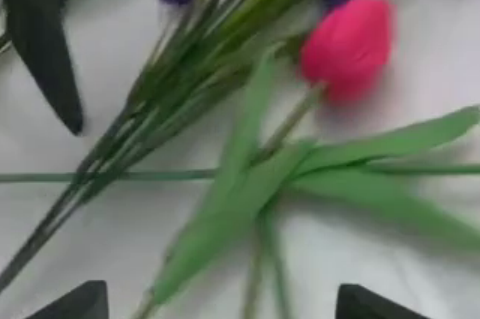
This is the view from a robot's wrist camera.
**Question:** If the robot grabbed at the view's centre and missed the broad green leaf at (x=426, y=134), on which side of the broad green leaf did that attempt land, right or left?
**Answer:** left

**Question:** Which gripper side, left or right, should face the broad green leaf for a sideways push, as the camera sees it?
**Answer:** right

